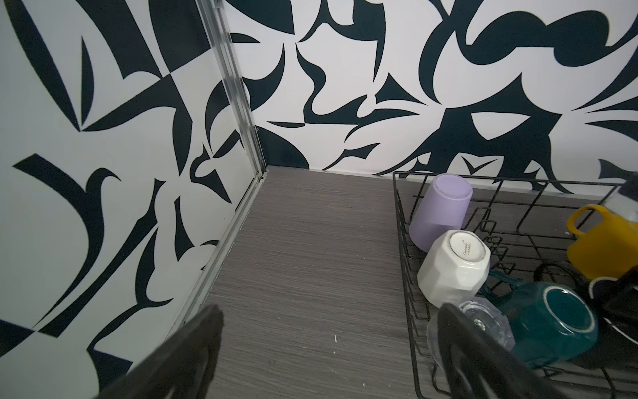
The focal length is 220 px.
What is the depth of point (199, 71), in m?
0.42
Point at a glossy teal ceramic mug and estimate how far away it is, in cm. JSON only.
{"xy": [552, 319], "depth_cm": 23.9}
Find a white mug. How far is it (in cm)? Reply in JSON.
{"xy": [455, 268], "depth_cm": 28.6}
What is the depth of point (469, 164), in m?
0.57
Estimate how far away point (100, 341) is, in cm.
28.6
